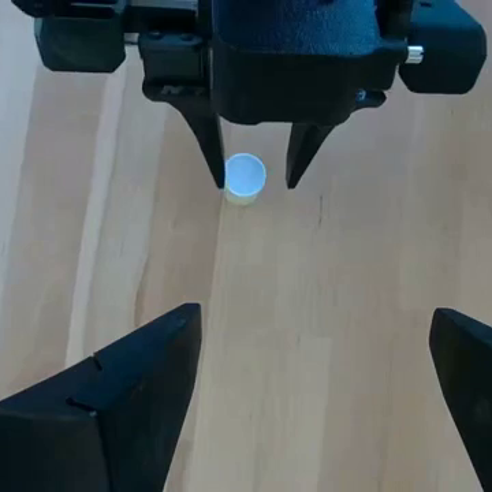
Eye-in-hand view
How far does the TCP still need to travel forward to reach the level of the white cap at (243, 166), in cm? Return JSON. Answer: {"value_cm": 17.7}
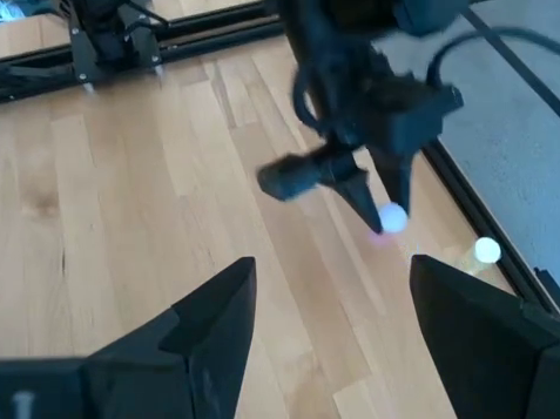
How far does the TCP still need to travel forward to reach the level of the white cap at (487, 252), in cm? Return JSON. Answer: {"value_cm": 26.1}
